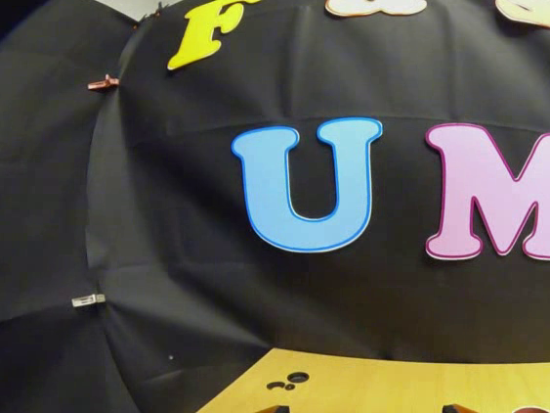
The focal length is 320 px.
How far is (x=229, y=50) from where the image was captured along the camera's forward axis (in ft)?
2.496

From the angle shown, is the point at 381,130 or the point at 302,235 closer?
the point at 381,130

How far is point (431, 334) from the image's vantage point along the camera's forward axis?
579mm

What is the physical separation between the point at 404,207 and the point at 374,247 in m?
0.109

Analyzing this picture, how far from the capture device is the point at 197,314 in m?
0.768

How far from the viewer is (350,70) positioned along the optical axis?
62.3 centimetres

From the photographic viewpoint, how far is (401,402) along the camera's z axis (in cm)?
46.6

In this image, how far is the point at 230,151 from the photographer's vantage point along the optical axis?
72.6 centimetres

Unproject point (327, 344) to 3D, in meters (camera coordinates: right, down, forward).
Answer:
(0.119, 0.389, 0.700)

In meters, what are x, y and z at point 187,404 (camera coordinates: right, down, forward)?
(-0.300, 0.593, 0.701)

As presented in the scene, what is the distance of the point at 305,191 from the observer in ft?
2.132

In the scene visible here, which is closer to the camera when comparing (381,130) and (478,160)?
(478,160)

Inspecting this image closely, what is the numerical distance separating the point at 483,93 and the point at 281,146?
44.2 centimetres

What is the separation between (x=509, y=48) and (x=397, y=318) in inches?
30.41

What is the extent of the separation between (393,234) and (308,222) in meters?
0.177

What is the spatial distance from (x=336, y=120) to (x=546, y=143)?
439 mm

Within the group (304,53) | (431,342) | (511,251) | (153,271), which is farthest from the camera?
(153,271)

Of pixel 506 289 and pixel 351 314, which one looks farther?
pixel 351 314

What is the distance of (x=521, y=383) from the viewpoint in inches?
16.38

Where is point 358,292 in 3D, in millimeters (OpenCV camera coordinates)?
(177, 210, 635)

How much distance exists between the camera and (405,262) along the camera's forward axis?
57.4 cm

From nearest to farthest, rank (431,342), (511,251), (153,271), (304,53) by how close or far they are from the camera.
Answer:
(511,251)
(431,342)
(304,53)
(153,271)

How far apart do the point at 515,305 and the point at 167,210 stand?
2.875 feet
